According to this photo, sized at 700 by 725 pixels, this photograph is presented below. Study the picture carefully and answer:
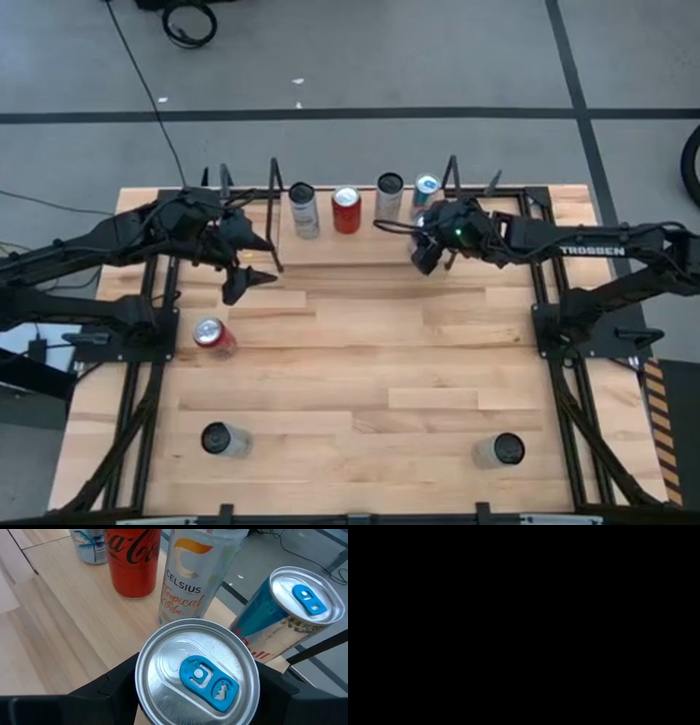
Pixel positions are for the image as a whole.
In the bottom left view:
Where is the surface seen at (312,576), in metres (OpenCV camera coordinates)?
(0.105, -0.039, 0.131)

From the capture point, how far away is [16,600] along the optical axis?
284 millimetres

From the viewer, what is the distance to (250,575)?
1.75 m

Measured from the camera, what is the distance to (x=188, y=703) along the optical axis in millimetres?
67

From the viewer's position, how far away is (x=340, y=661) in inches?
53.57

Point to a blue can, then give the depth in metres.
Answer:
(293, 611), 0.114 metres

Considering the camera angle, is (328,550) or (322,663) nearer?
(322,663)

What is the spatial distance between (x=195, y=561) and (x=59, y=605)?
258 mm

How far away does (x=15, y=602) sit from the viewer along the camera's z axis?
0.28m

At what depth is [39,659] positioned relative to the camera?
0.795 feet

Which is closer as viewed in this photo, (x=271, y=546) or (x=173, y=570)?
(x=173, y=570)

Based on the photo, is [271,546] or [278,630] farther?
[271,546]

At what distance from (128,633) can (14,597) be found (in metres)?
0.21

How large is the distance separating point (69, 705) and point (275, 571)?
0.484 feet

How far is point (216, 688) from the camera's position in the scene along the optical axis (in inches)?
2.81

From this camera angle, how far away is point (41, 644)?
25.4cm

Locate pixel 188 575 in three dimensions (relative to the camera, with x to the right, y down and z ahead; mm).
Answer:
(13, -44, 147)

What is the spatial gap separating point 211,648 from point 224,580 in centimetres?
169.8
